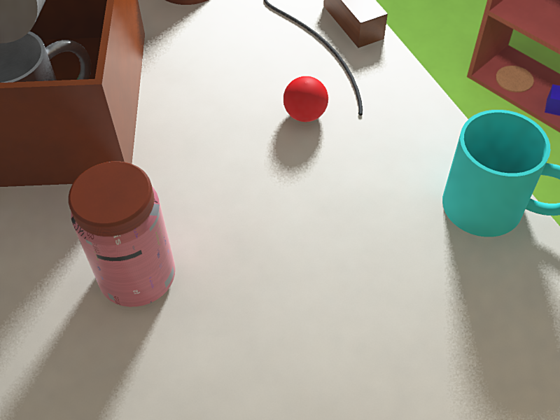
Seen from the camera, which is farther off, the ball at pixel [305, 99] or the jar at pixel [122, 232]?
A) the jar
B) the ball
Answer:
B
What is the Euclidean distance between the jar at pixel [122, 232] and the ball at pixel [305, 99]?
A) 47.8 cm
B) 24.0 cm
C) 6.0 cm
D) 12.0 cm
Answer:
B
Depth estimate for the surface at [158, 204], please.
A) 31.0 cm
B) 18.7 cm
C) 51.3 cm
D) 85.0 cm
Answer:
C
